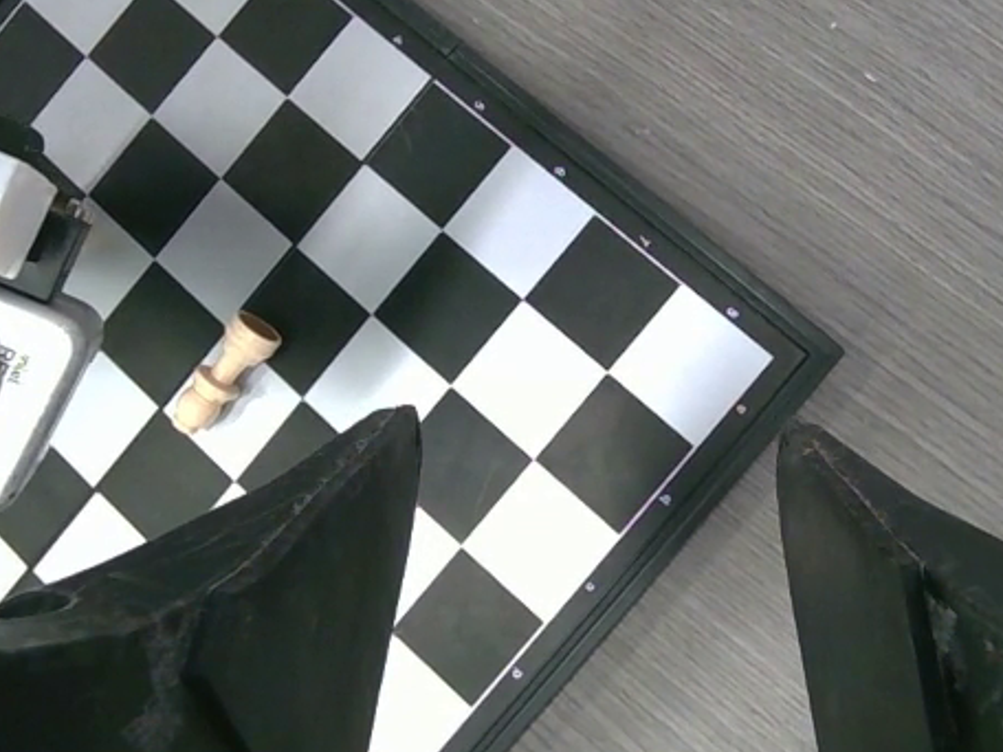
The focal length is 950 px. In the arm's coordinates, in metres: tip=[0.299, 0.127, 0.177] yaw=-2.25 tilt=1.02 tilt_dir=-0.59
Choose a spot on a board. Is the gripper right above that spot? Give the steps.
Board: pixel (335, 183)
Spot straight below the gripper: (667, 448)
Offset right in the picture ≈ -0.110 m
Offset up in the picture ≈ 0.086 m
Picture right, in the arm's axes = (cos(yaw), sin(yaw)) = (cos(-2.25), sin(-2.25)) = (-0.628, -0.778)
Picture up, in the arm's axes = (-sin(yaw), cos(yaw)) = (0.778, -0.628)
Move = offset right * picture right + offset up * picture up = -0.110 * (-0.628, -0.778) + 0.086 * (0.778, -0.628) = (0.136, 0.032) m
New position = tip + move = (0.299, 0.127) + (0.136, 0.032) = (0.435, 0.159) m
Length of the move = sqrt(0.136^2 + 0.032^2) = 0.140 m
Lined up (within 0.02 m)? 0.140 >= 0.02, so no
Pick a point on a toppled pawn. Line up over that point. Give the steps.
Toppled pawn: pixel (251, 339)
Spot straight below the gripper: (667, 448)
Offset right in the picture ≈ -0.129 m
Offset up in the picture ≈ 0.033 m
Picture right, in the arm's axes = (cos(yaw), sin(yaw)) = (cos(-2.25), sin(-2.25)) = (-0.628, -0.778)
Picture up, in the arm's axes = (-sin(yaw), cos(yaw)) = (0.778, -0.628)
Move = offset right * picture right + offset up * picture up = -0.129 * (-0.628, -0.778) + 0.033 * (0.778, -0.628) = (0.107, 0.080) m
New position = tip + move = (0.299, 0.127) + (0.107, 0.080) = (0.406, 0.207) m
Length of the move = sqrt(0.107^2 + 0.080^2) = 0.134 m
Lined up before moving (within 0.02 m)? 0.134 >= 0.02, so no
